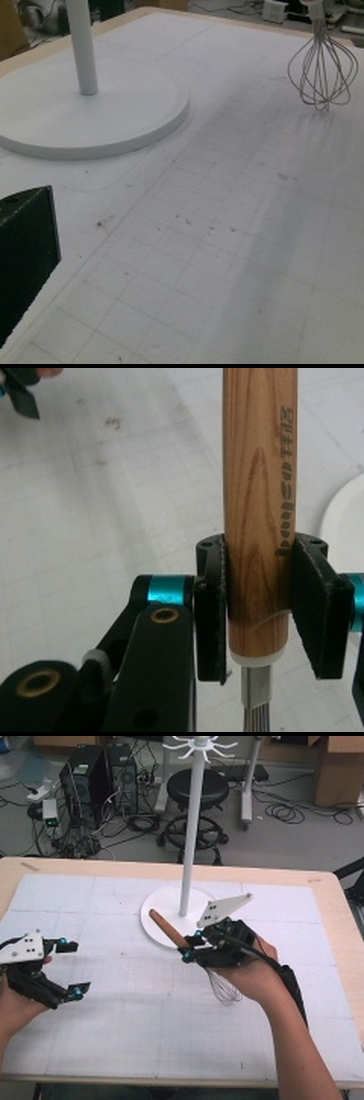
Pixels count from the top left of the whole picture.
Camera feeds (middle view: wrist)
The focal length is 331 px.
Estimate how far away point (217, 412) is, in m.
0.352
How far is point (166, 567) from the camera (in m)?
0.257
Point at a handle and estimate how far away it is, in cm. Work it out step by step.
Pixel: (257, 520)
Edge pixels: (225, 513), (294, 513)
Size in pixels = 294 − 225 = 69 px
True size ≈ 2.0 cm
Depth = focal length × true size ÷ size in pixels = 331 × 2.0 ÷ 69 = 9.6 cm
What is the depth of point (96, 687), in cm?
5.7
